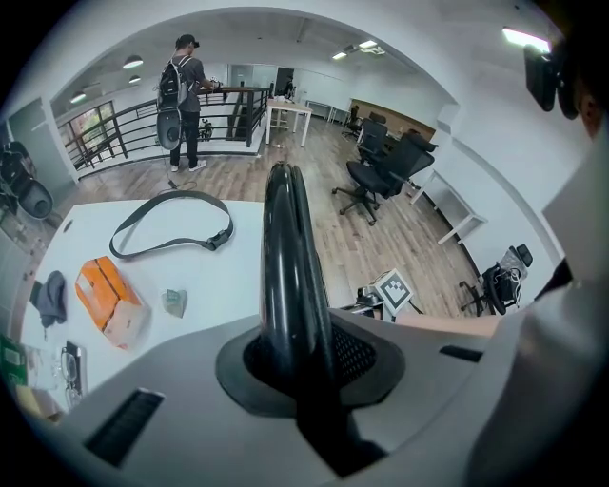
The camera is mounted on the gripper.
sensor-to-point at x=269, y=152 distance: 7.1 ft.
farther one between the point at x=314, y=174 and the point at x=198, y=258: The point at x=314, y=174.
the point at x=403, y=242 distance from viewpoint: 5.2 ft.
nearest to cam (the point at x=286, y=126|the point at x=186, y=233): The point at x=186, y=233.
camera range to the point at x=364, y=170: 4.6 ft.
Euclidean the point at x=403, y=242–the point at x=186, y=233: 6.5 ft.
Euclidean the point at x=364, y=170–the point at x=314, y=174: 2.7 ft.
